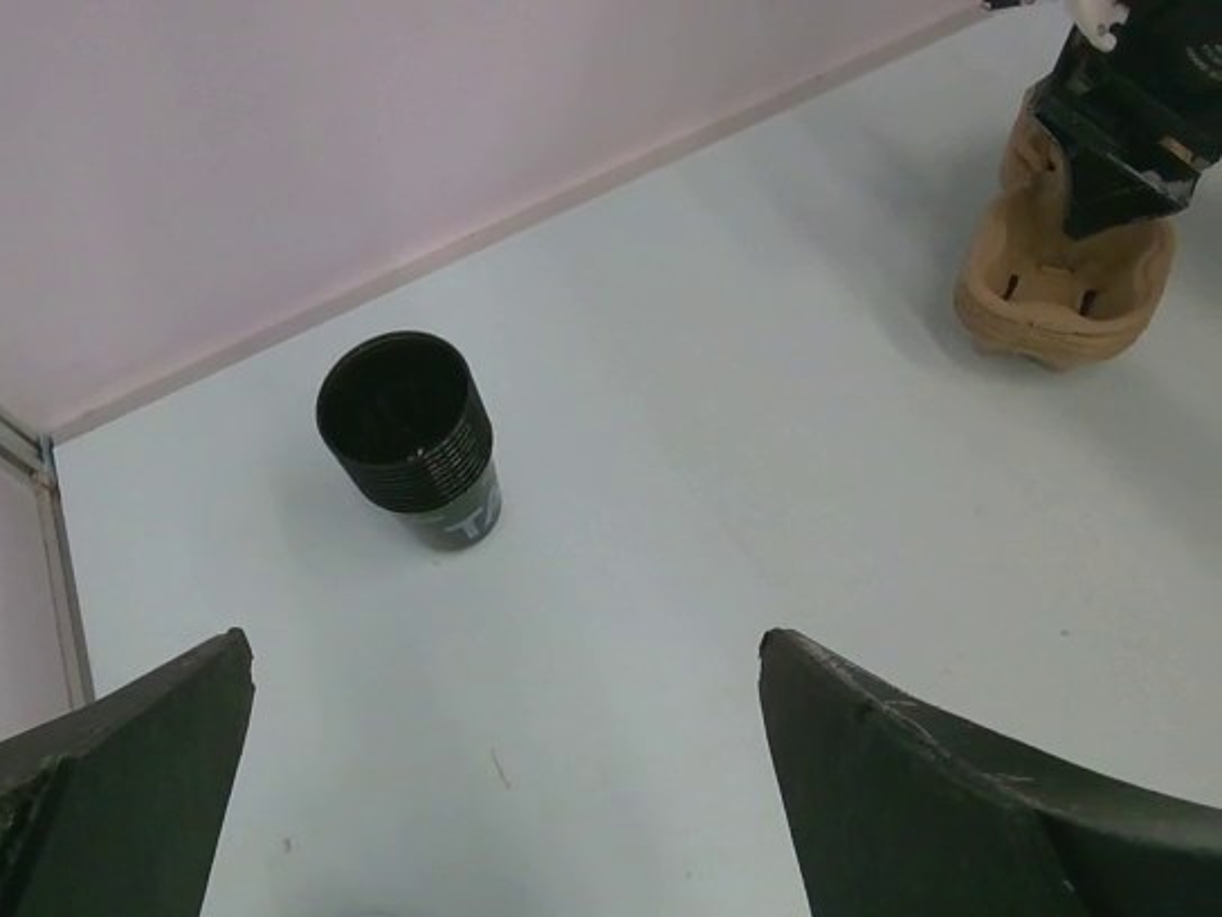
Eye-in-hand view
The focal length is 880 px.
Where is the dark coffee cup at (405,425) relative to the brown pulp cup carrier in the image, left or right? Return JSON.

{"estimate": "left"}

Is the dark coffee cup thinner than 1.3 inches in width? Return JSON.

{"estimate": false}

